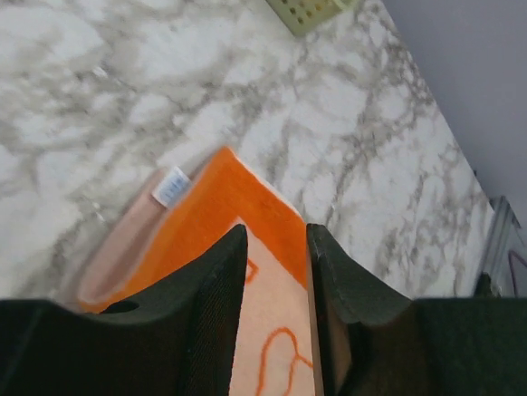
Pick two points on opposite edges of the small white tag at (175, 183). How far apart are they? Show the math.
Actual span ≈ 3.4 cm
Opposite edges: (159, 203), (184, 173)
Span in pixels = sqrt((184 - 159)^2 + (203 - 173)^2) = 39 px
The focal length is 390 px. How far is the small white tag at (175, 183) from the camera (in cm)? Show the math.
Distance = focal length * actual span / span in pixels = 390 * 3.4 / 39 = 34.0 cm
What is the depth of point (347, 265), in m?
0.10
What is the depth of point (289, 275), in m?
0.38
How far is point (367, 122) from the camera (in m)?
0.56
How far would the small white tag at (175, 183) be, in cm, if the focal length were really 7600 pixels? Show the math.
Distance = focal length * actual span / span in pixels = 7600 * 3.4 / 39 = 662.6 cm
